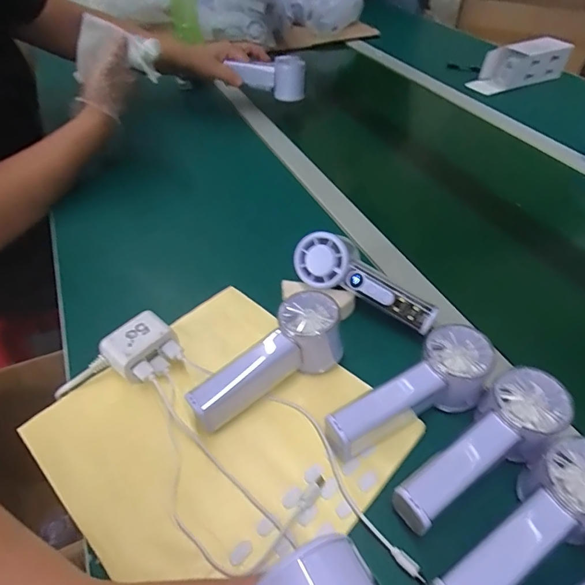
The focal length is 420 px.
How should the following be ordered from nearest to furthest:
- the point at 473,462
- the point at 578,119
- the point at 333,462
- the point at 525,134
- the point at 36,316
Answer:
1. the point at 473,462
2. the point at 333,462
3. the point at 525,134
4. the point at 36,316
5. the point at 578,119

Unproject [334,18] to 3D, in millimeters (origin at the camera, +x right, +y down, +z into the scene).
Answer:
(120, -774, 1189)

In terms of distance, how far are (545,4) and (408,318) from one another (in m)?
1.841

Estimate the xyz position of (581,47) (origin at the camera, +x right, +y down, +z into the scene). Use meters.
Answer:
(1.102, -0.937, 1.605)

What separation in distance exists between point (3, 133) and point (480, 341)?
0.871 m

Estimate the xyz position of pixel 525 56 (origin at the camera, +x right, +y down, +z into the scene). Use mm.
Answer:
(478, -482, 861)

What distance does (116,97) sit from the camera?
615mm

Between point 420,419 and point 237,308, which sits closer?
point 420,419

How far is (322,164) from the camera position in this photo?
1.602 metres

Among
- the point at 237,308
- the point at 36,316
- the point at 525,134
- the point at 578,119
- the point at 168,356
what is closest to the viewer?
the point at 168,356

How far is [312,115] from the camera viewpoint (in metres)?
1.572

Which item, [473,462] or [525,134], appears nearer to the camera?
[473,462]

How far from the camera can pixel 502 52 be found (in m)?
0.910

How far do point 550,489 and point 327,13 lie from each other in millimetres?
1294

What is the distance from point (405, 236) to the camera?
68.79 inches

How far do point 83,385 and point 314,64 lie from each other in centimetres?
97.6

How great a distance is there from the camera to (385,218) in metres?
1.730

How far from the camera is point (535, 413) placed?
316 mm

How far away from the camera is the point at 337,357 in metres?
0.396

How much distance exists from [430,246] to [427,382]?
1461mm

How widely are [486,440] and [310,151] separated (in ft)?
4.560

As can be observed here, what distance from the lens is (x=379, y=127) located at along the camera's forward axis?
1860 millimetres
